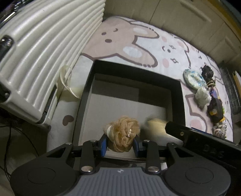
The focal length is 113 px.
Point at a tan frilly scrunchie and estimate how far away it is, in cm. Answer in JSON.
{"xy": [123, 135], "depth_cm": 12.7}
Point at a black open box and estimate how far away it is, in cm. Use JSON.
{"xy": [135, 71], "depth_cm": 22.3}
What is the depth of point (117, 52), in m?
0.312
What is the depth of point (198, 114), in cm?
29.7
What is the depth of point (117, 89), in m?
0.262
